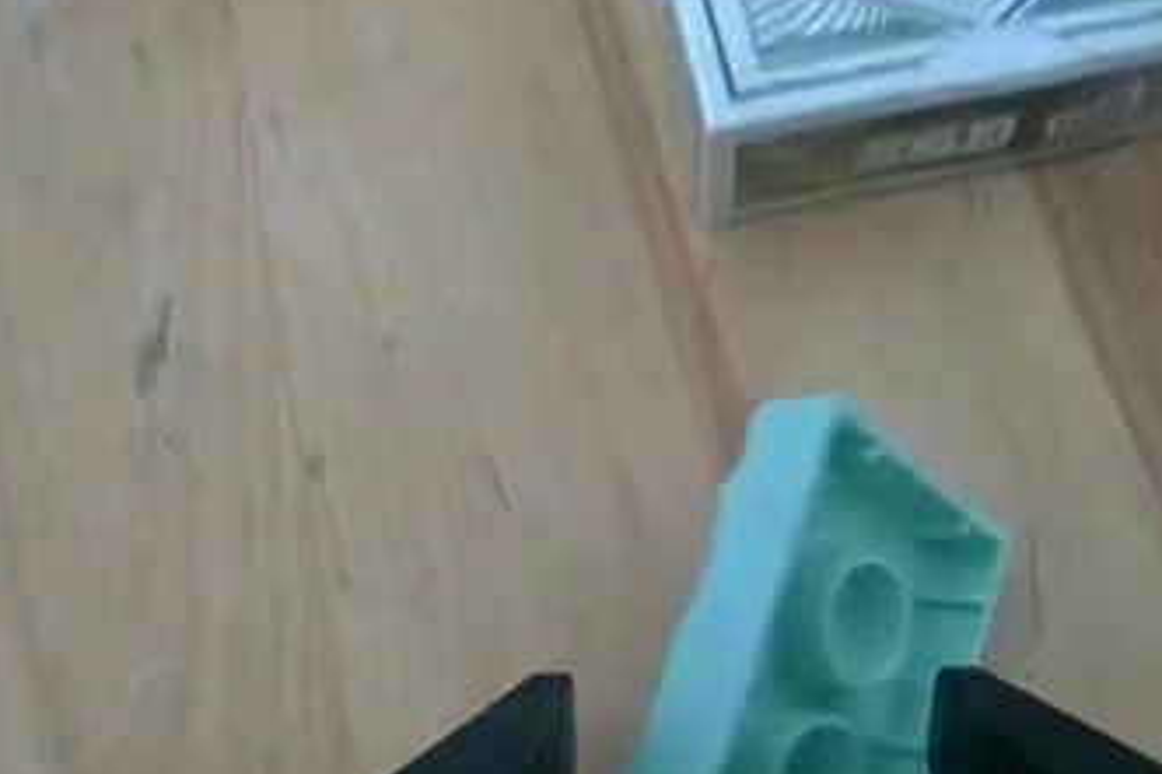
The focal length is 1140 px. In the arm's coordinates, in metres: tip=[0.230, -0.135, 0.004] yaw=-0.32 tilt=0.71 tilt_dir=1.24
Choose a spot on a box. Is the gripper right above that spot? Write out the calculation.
Box: pixel (939, 19)
Where the gripper would land: (747, 707)
Gap right in the picture ≈ 0.023 m
Gap up in the picture ≈ 0.076 m
Picture right, in the arm's axes = (cos(yaw), sin(yaw)) = (cos(-0.32), sin(-0.32)) = (0.949, -0.315)
Picture up, in the arm's axes = (-sin(yaw), cos(yaw)) = (0.315, 0.949)
Move = gap right * picture right + gap up * picture up = 0.023 * (0.949, -0.315) + 0.076 * (0.315, 0.949) = (0.046, 0.065) m
Goal = tip + move = (0.230, -0.135) + (0.046, 0.065) = (0.276, -0.070) m
Length of the move = sqrt(0.046^2 + 0.065^2) = 0.080 m
Lined up (within 0.02 m)? 0.080 >= 0.02, so no
